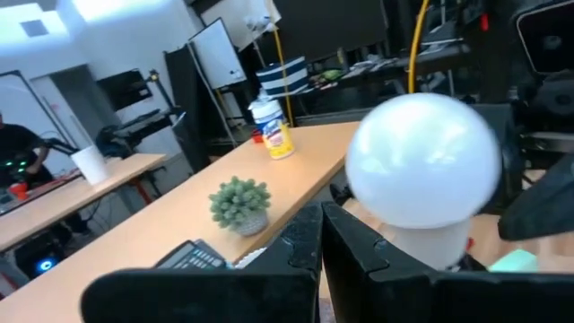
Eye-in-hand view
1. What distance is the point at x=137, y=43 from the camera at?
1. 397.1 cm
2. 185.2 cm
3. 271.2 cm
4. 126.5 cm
1.
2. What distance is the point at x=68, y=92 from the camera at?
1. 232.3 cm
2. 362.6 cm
2.
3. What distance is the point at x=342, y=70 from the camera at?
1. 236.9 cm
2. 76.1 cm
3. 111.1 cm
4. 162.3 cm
1.
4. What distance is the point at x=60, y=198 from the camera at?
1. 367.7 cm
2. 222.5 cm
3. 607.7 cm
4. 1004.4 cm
2.
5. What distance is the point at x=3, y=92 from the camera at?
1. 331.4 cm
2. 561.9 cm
1.
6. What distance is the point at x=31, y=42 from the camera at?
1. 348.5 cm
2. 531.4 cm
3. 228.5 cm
1.
